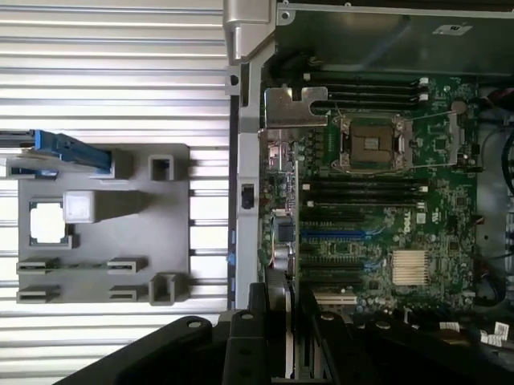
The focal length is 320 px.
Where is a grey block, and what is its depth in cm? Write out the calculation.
Location: (154, 234)
Edge pixels: (18, 223), (188, 223)
Size in pixels = 188 − 18 = 170 px
Actual size ≈ 21.8 cm
Depth = focal length × actual size ÷ size in pixels = 320 × 21.8 ÷ 170 = 41.0 cm
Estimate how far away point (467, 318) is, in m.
0.385
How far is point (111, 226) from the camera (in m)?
0.408
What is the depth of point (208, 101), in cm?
41.7
